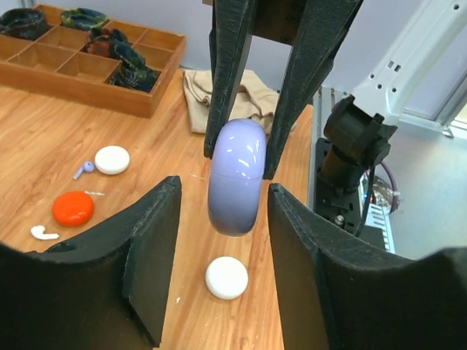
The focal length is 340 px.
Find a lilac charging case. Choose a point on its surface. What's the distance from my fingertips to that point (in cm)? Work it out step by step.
Where the fingertips would meet: pixel (221, 186), depth ~ 14.9 cm
Lilac charging case: pixel (240, 150), depth ~ 12.4 cm
Ahead = object depth - fingertip depth = 12.4 - 14.9 = -2.5 cm
Right of the fingertips ~ 0.7 cm
Down from the fingertips ~ -1.6 cm
Total distance = sqrt(ahead**2 + right**2 + down**2) = sqrt((-2.5)**2 + 0.7**2 + (-1.6)**2) = 3.0 cm
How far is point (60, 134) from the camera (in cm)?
53.9
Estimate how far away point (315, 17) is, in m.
0.124
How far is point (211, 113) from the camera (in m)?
0.142
